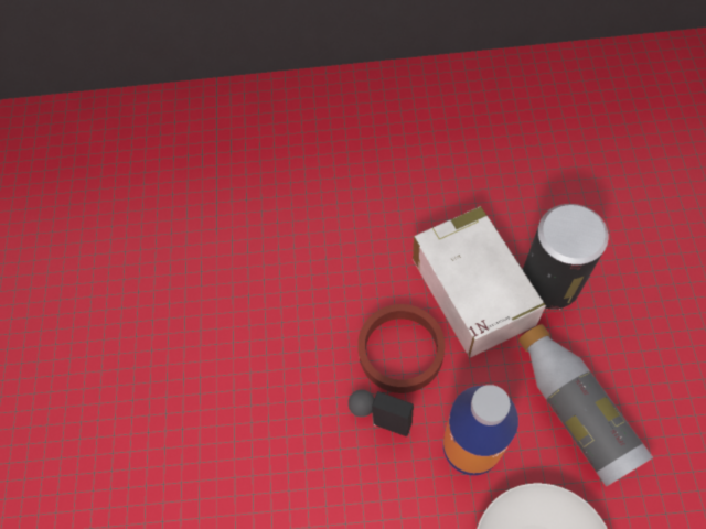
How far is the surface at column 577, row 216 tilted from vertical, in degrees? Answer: 90
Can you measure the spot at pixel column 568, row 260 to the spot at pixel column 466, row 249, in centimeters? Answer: 11.6
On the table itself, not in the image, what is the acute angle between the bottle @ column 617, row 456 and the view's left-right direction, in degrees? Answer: 61
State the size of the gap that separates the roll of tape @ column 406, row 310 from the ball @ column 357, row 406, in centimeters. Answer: 1.3
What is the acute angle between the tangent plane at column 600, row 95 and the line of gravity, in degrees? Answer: 90
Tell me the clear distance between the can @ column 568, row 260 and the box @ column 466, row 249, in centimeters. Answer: 0.7
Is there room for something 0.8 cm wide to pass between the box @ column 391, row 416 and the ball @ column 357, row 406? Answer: no
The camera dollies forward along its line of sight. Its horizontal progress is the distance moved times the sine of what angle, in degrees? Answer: 26
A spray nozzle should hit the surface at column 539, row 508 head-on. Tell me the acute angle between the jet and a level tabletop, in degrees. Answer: 48
